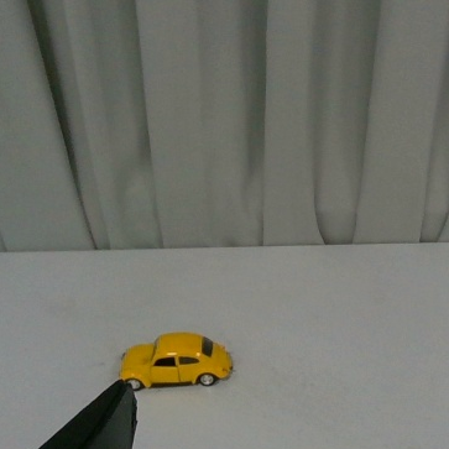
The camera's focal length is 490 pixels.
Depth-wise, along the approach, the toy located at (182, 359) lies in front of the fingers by 26.5 centimeters.
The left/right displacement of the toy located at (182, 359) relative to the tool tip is 8.9 centimeters left.
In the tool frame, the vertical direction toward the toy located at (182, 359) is down.
